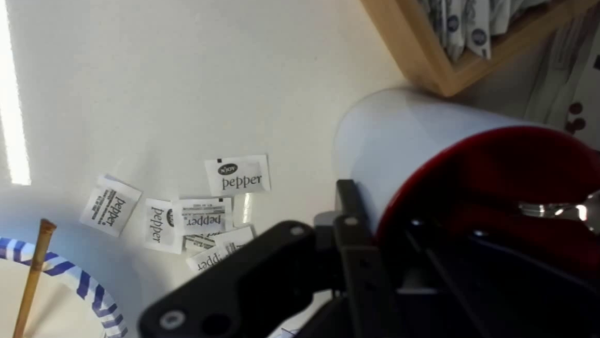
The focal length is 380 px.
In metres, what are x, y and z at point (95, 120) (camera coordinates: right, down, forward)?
(-0.119, -0.028, 0.218)

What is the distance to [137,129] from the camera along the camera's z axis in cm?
22.2

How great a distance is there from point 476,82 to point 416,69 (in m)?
0.059

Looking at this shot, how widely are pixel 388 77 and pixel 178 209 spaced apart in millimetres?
153

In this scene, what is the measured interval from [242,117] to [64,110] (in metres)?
0.101

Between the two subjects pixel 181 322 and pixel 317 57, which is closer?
pixel 181 322

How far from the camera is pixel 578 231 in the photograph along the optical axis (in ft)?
0.474

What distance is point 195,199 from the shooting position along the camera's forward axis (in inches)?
9.43

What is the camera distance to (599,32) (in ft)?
0.708

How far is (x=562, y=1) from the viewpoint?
0.152 meters

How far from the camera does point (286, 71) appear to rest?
21.8 centimetres

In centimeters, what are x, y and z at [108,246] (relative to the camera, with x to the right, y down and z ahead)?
(-12.7, 5.2, 25.0)

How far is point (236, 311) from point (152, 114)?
0.163 meters

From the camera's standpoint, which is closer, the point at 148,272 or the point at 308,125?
the point at 308,125

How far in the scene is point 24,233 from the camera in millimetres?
241

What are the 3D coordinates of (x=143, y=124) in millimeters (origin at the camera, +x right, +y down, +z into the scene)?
(-92, -26, 222)

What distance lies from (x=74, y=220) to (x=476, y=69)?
0.245m

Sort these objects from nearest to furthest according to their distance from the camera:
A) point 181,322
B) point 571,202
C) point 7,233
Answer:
point 181,322, point 571,202, point 7,233

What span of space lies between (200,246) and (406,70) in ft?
0.562

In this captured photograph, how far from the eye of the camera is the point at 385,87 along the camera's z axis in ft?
0.745

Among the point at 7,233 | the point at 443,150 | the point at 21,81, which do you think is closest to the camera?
the point at 443,150

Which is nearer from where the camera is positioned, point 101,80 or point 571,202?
point 571,202

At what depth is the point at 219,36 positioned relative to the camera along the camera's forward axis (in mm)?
207
